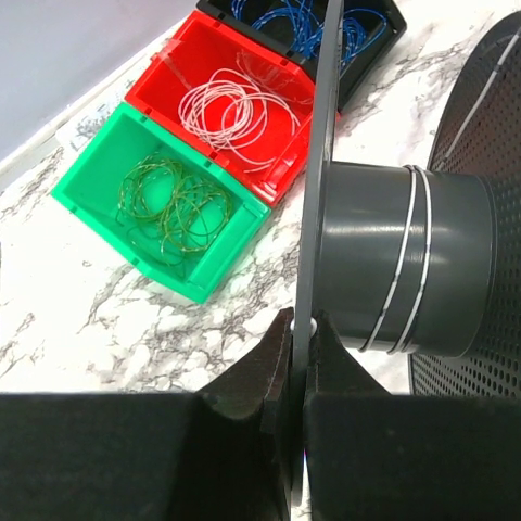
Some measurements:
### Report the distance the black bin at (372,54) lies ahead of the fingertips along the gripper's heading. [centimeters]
Estimated 36.9 centimeters.

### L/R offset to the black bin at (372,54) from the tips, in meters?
Around 0.057 meters to the right.

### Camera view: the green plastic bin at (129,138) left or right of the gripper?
Left for the green plastic bin at (129,138).

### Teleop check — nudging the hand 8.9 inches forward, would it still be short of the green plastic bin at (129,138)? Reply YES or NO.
YES

